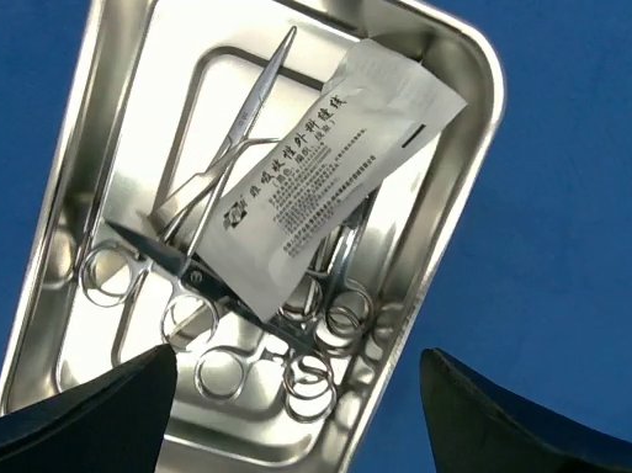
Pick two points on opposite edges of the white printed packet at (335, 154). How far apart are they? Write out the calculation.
True size ≈ 13.0 cm
Edge pixels: (220, 279), (420, 64)
Apparent size = √((420 - 220)² + (279 - 64)²) = 294 px
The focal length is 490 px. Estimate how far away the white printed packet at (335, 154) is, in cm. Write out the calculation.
Distance = focal length · true size / apparent size = 490 · 13.0 / 294 = 21.7 cm
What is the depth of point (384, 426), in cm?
27.1
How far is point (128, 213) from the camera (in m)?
0.23
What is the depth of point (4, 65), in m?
0.21
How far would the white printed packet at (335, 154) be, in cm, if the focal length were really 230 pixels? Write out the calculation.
Distance = focal length · true size / apparent size = 230 · 13.0 / 294 = 10.2 cm
